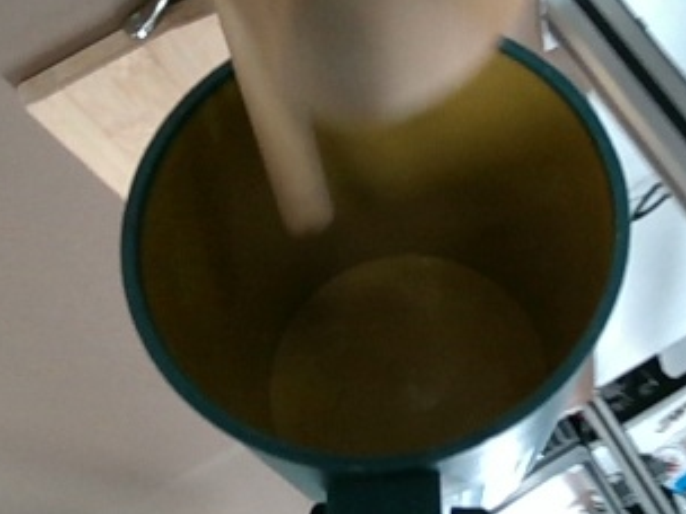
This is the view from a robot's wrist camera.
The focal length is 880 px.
Query: Can the camera see the cup right now? Yes or no?
Result: yes
